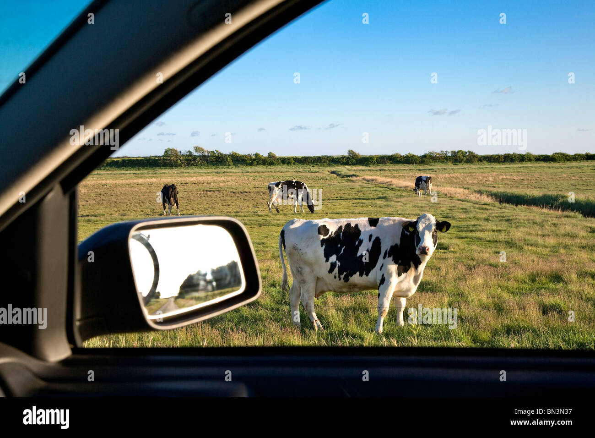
[request] How far from the camera would you say the mirror glass is? No need to be exact.
[reply] ~70 centimetres.
[request] How far from the camera would you say the mirror housing is? No need to be exact.
[reply] ~64 centimetres.
[request] How far from the camera would you say the side mirror is? No need to be exact.
[reply] ~68 centimetres.
[request] Does a 6 centimetres opening suffice to grasp the mirror glass across its width? Yes or no?
[reply] No.
[request] What is the direct line distance between the mirror housing located at [119, 284] and the mirror glass located at [184, 267]? No need to be exact.
[reply] ~9 centimetres.
